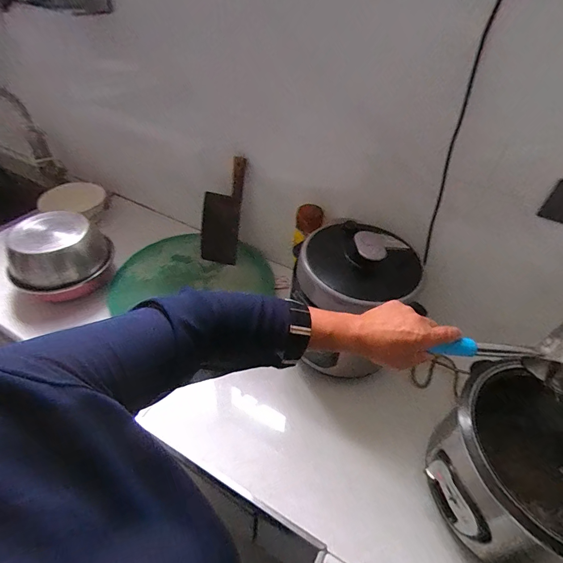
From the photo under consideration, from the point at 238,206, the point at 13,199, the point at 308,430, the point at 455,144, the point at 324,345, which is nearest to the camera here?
the point at 324,345

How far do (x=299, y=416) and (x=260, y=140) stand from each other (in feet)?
2.509

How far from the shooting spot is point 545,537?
44.6cm

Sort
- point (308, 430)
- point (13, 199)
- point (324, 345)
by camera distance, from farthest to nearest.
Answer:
point (13, 199) > point (308, 430) > point (324, 345)

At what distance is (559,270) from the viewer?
0.685 metres

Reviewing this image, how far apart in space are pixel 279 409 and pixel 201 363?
0.428 metres

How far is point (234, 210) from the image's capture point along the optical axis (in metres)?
1.017

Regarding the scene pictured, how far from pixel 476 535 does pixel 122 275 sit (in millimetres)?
1012

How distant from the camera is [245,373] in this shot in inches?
30.97

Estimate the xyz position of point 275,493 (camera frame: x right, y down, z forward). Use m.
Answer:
(-0.012, 0.422, 0.697)

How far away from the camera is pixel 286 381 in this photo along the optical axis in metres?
0.790

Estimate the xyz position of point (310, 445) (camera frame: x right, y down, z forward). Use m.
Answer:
(0.061, 0.348, 0.741)

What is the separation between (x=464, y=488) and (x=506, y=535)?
0.303ft

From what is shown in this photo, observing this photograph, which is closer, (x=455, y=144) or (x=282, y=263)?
(x=455, y=144)

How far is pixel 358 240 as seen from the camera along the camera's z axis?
27.28 inches

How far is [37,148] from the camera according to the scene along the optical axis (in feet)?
4.603

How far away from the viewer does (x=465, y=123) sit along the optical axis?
0.635 m

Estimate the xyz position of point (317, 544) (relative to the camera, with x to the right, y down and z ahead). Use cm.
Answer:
(6.3, 46.4, 61.6)

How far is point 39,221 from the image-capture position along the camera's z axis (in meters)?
0.885

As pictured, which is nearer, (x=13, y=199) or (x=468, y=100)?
(x=468, y=100)

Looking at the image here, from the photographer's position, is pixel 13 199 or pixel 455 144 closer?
pixel 455 144

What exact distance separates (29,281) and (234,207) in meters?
0.547

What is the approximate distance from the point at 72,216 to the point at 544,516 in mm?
1177
